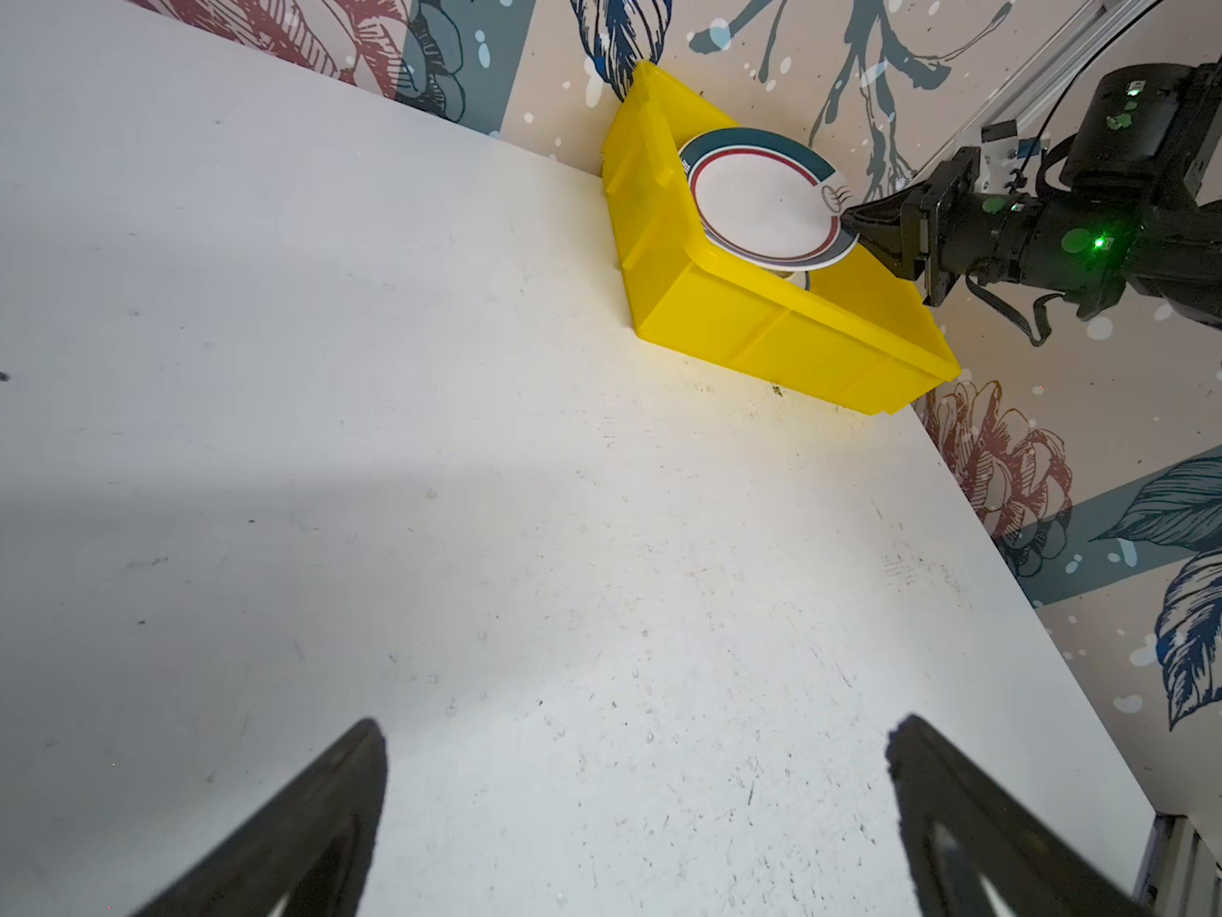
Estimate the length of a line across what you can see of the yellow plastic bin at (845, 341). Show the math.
Actual span ≈ 39.4 cm
Opposite edges: (603, 151), (886, 411)
Span in the image = sqrt((886 - 603)^2 + (411 - 151)^2) = 384 px
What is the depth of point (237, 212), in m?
0.278
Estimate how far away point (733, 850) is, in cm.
25.6
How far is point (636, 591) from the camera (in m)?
0.300
